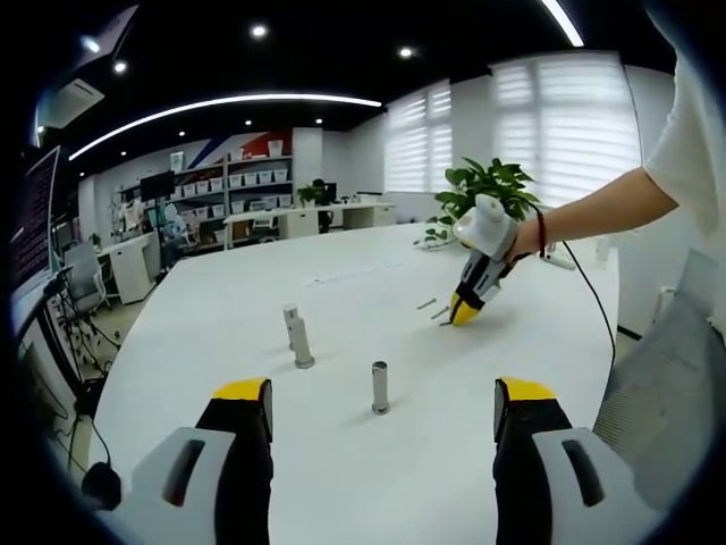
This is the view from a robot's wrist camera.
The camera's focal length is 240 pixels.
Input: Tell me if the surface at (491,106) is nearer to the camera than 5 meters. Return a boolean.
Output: True
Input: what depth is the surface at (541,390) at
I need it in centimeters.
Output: 8.0 centimeters.
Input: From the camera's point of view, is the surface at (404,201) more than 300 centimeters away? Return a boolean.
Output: True
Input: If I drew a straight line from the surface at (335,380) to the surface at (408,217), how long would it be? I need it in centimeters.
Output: 384.6 centimeters.
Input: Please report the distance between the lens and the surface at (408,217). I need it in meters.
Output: 3.903 meters.
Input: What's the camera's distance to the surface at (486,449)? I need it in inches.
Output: 6.4 inches.
